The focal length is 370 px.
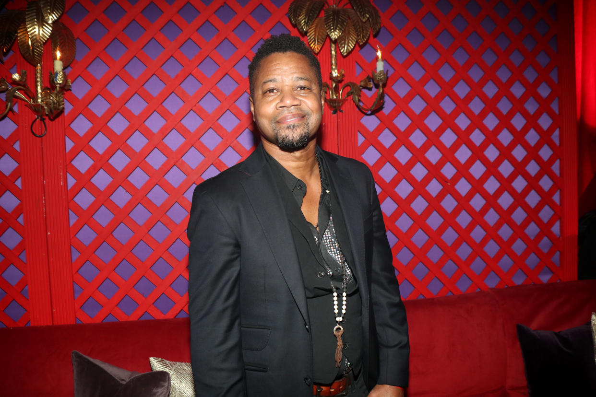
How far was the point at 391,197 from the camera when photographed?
172cm

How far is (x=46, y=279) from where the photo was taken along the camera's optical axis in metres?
1.48

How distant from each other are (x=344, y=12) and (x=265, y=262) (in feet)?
3.98

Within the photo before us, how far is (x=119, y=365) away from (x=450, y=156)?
1.60 m

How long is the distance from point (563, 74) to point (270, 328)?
194cm

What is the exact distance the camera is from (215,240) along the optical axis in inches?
31.3

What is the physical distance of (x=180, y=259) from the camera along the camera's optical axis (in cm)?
157

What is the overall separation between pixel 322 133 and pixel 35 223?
1.20 m

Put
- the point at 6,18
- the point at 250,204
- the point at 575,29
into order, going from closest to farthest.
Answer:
the point at 250,204 < the point at 6,18 < the point at 575,29

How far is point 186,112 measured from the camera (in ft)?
5.01

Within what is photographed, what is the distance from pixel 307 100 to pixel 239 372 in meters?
0.65

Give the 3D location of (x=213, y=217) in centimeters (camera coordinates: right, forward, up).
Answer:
(-18, 81, -4)

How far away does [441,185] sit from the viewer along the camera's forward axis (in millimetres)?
1781

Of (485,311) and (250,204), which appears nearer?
(250,204)

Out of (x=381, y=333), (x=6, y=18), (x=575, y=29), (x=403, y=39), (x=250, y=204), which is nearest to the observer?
(x=250, y=204)

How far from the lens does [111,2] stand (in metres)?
1.47

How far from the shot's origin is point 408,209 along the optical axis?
174 cm

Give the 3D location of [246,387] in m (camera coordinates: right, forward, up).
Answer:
(-0.12, 0.85, -0.43)

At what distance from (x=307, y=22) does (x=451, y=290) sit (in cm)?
140

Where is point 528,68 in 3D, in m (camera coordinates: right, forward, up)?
(1.15, 1.86, 0.65)

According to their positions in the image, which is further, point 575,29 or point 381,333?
point 575,29

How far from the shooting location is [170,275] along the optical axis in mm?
1555

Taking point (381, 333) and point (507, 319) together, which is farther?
point (507, 319)
